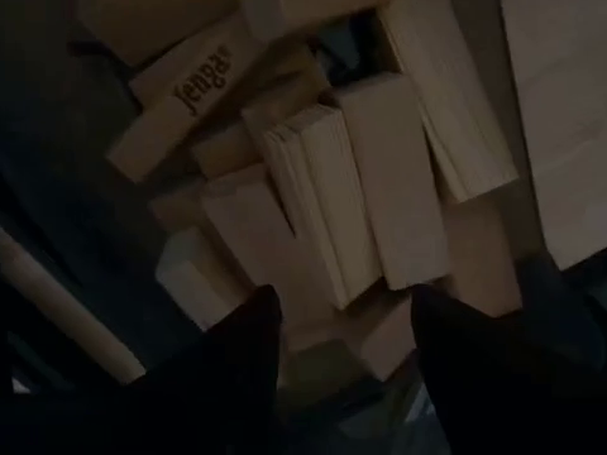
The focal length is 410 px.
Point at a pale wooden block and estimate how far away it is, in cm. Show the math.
Pixel: (377, 103)
Opposite edges: (364, 189), (432, 170)
Size in the image = sqrt((432 - 364)^2 + (189 - 170)^2) = 71 px
Real size: about 2.2 cm
Depth = focal length * real size / size in the image = 410 * 2.2 / 71 = 12.7 cm
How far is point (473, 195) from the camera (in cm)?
13.9
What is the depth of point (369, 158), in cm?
12.6
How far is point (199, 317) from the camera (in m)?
0.157
